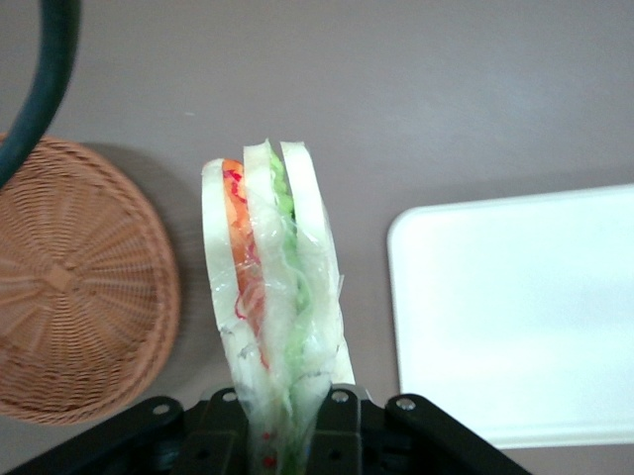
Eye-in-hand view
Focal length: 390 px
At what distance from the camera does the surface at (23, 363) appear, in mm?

About 424 millimeters.

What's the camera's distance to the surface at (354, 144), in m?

Around 0.382 meters.

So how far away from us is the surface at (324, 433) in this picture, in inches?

The camera is 3.7 inches from the surface at (324, 433).

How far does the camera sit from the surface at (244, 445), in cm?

Roughly 10.2 centimeters from the viewpoint.

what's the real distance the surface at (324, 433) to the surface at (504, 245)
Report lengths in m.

approx 0.346 meters

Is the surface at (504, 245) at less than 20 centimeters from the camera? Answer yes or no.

no

